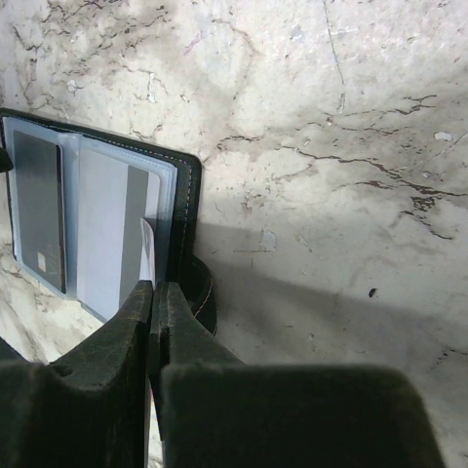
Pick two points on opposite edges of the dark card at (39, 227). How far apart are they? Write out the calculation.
Real span ≈ 8.3 cm
Opposite edges: (36, 139), (41, 277)
Apparent span = √((41 − 36)² + (277 − 139)²) = 138 px
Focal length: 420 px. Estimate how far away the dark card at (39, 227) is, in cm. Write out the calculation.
Depth = focal length × real span ÷ apparent span = 420 × 8.3 ÷ 138 = 25.3 cm
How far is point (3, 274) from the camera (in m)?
0.339
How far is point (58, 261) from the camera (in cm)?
23.8
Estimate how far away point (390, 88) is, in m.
0.113
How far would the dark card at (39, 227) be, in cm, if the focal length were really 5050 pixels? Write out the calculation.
Depth = focal length × real span ÷ apparent span = 5050 × 8.3 ÷ 138 = 303.7 cm
